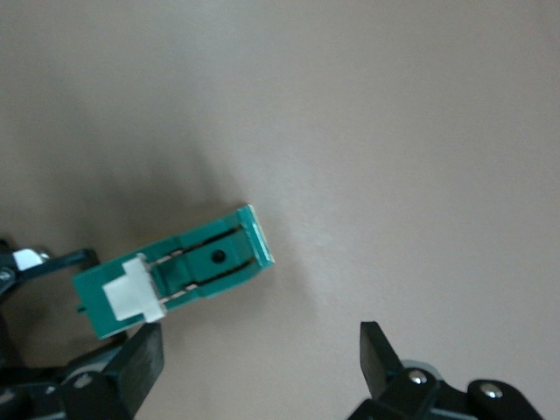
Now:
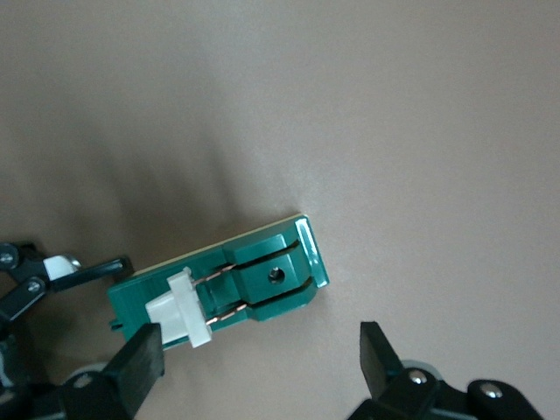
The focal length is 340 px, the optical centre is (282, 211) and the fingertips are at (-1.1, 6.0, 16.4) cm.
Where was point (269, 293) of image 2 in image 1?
[213, 272]
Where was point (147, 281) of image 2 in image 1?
[108, 267]
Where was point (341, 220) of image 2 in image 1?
[285, 210]
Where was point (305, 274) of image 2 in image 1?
[246, 255]
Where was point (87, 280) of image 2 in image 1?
[54, 269]
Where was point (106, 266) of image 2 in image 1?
[71, 257]
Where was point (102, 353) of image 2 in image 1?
[73, 337]
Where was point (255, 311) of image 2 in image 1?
[202, 289]
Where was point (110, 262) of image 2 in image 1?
[75, 253]
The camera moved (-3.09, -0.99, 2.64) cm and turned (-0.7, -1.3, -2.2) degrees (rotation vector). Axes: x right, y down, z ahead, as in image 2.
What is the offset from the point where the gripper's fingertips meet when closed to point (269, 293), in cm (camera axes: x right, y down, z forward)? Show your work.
Match in image 1: (213, 272)
Lens distortion: small
With the camera's turn undone = (213, 272) rotated by (0.7, 1.3, 2.2) degrees = (219, 265)
Shift in x = 219 − 269 = -50 px
Pixels from centre = 219 − 282 = -63 px
Depth = (focal length × move right − pixels from centre × move ahead) / shift = (340 × (-3.09) − (-63) × 2.64) / (-50) = (-1050.6 − (-166.32)) / (-50) = -884.28 / (-50) = 17.7 cm
Right of the camera = (x − centre x) × depth / focal length = (269 − 282) × 17.7 / 340 = -0.7 cm
Down from the camera = (y − centre y) × depth / focal length = (293 − 211) × 17.7 / 340 = 4.3 cm
From the fingertips = (right, down, depth) − fingertips = (-0.7, 4.3, 17.7) − (-1.1, 6.0, 16.4) = (0.4, -1.7, 1.3) cm
Is that point where the fingertips would close? no
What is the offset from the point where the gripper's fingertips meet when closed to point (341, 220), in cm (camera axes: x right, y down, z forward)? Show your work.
Match in image 1: (285, 210)
Lens distortion: small
With the camera's turn undone = (285, 210) rotated by (0.7, 1.3, 2.2) degrees = (293, 206)
Shift in x = 293 − 341 = -48 px
Pixels from centre = 293 − 282 = 11 px
Depth = (focal length × move right − pixels from centre × move ahead) / shift = (340 × (-3.09) − 11 × 2.64) / (-48) = (-1050.6 − 29.04) / (-48) = -1079.64 / (-48) = 22.5 cm
Right of the camera = (x − centre x) × depth / focal length = (341 − 282) × 22.5 / 340 = 3.9 cm
Down from the camera = (y − centre y) × depth / focal length = (220 − 211) × 22.5 / 340 = 0.6 cm
From the fingertips = (right, down, depth) − fingertips = (3.9, 0.6, 22.5) − (-1.1, 6.0, 16.4) = (5.0, -5.4, 6.1) cm
Is that point where the fingertips would close? no
